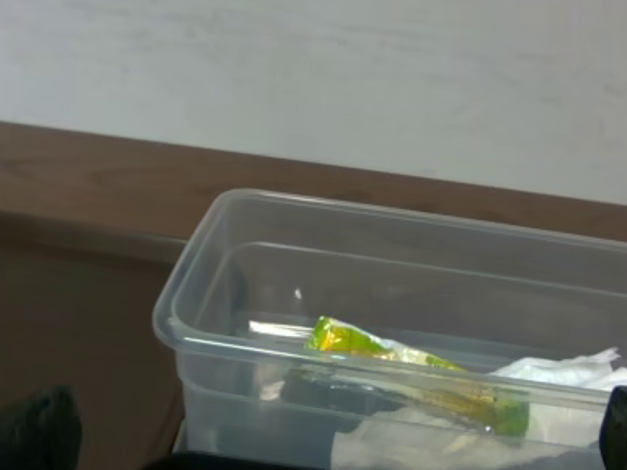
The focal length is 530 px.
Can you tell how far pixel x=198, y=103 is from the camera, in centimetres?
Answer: I'd say 60.2 centimetres.
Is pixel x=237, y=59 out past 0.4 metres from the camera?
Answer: yes
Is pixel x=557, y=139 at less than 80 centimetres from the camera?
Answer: yes
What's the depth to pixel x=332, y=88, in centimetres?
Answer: Roughly 58.1 centimetres.
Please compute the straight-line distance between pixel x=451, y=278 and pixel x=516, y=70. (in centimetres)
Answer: Somewhere around 33.3 centimetres.
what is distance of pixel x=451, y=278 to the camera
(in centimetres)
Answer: 32.3 centimetres from the camera.
